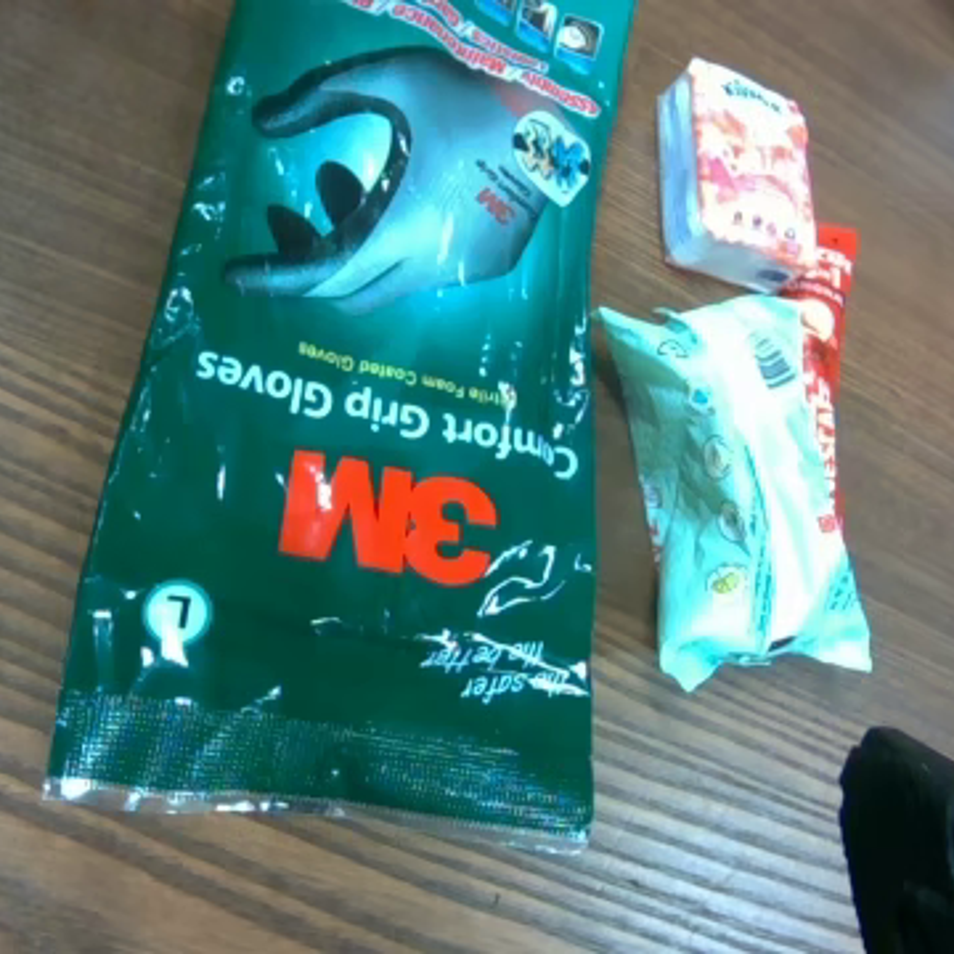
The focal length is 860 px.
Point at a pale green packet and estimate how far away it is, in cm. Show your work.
Pixel: (756, 579)
Opposite edges: (705, 309), (767, 661)
Apparent size = √((767 - 705)² + (661 - 309)²) = 357 px
Real size ≈ 11.1 cm
Distance from the camera = focal length · real size / apparent size = 860 · 11.1 / 357 = 26.7 cm
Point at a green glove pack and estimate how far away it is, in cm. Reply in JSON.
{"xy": [327, 658], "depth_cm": 21.6}
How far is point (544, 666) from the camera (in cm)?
23.4
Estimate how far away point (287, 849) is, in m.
0.215
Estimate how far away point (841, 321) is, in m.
0.324
